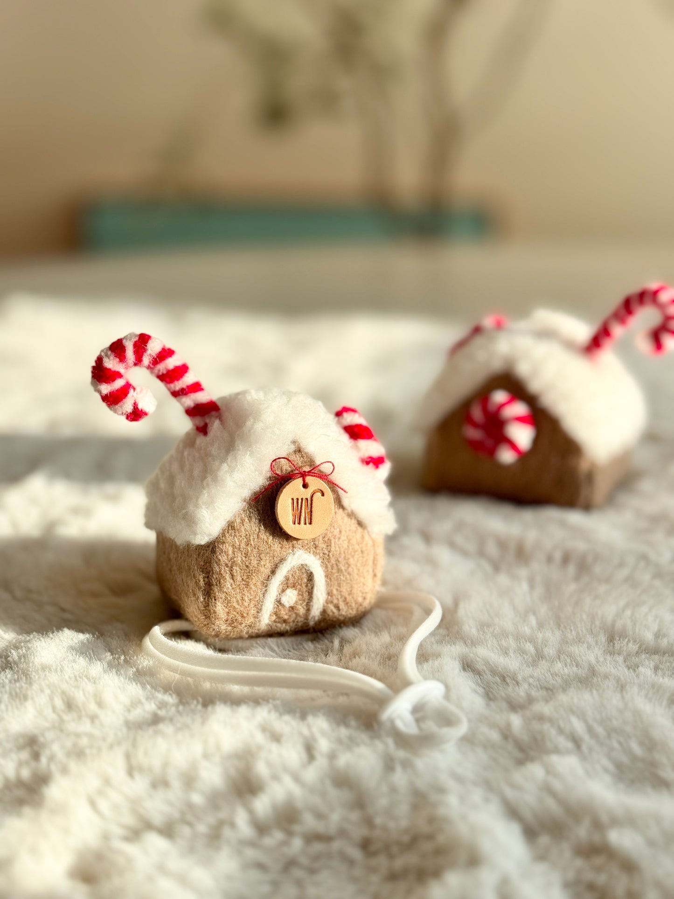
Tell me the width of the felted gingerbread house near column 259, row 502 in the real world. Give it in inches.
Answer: It's about 3.5 in across.
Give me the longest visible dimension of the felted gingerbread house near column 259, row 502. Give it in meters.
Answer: It's about 0.125 m long.
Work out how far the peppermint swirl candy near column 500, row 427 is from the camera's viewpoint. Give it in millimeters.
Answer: Close to 615 mm.
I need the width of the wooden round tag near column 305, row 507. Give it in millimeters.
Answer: 21 mm or so.
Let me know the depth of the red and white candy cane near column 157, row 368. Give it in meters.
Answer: 0.496 m from the camera.
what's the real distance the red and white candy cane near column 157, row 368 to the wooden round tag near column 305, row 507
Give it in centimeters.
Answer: Somewhere around 6.9 cm.
